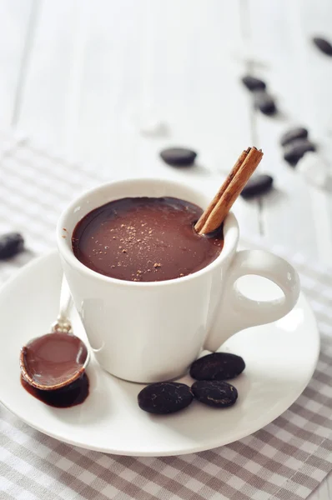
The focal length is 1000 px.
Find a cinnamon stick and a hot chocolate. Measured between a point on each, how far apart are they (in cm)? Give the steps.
Cinnamon stick: at (229, 191), depth ≈ 36.6 cm
Hot chocolate: at (145, 240), depth ≈ 36.1 cm
Gap across the image ≈ 3.6 cm
Depth gap = 36.6 - 36.1 = 0.5 cm
Total distance = √(gap across the image² + depth gap²) = √(3.6² + 0.5²) = 3.6 cm
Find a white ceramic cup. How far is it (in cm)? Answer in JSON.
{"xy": [167, 306], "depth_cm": 34.6}
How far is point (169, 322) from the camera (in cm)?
35.4
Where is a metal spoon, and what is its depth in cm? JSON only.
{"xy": [55, 352], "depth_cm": 37.2}
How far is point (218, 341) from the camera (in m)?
0.38
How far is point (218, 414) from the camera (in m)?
0.35
